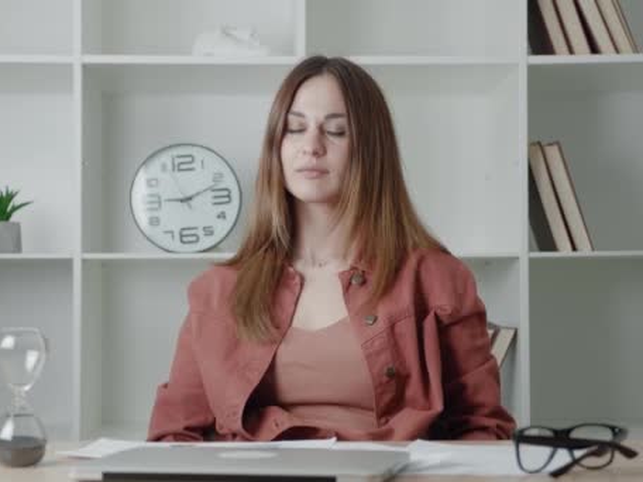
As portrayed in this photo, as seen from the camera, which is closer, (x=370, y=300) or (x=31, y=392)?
(x=370, y=300)

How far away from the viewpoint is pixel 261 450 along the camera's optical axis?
1.17 metres

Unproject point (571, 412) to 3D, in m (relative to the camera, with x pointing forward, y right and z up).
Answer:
(2.97, 0.69, -0.48)

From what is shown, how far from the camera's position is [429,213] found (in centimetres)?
294

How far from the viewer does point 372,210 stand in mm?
1911

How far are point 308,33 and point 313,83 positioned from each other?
0.97m

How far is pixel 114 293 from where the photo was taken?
2915 mm

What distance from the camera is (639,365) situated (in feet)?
9.77

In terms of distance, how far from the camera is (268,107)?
293 centimetres

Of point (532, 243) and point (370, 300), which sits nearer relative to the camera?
point (370, 300)

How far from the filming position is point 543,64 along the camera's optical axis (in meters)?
2.57

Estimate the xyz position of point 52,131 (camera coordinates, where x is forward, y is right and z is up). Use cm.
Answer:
(290, -73, 30)

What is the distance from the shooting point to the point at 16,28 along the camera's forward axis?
2.89 m

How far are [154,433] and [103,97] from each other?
141 centimetres

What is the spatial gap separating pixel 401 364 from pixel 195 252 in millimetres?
986

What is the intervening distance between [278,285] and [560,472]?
0.83m

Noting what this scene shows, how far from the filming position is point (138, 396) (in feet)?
9.58

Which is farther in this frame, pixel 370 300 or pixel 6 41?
pixel 6 41

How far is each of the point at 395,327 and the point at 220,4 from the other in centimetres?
143

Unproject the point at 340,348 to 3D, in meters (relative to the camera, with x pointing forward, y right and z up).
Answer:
(1.78, 0.03, -0.18)

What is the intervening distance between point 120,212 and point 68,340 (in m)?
0.38
